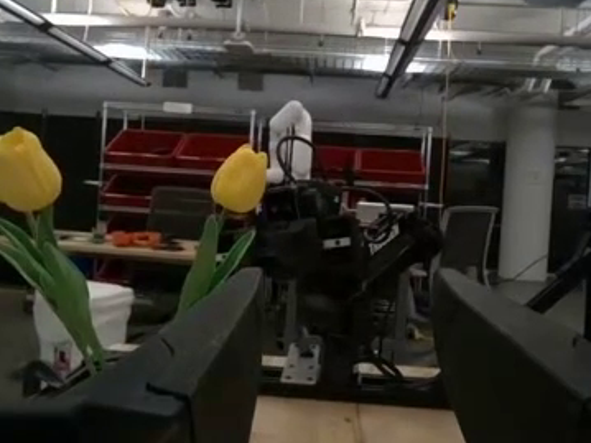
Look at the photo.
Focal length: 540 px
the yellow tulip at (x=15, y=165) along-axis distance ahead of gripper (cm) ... 25.3
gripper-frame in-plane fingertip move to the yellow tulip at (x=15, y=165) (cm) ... left 21.0 and down 4.4
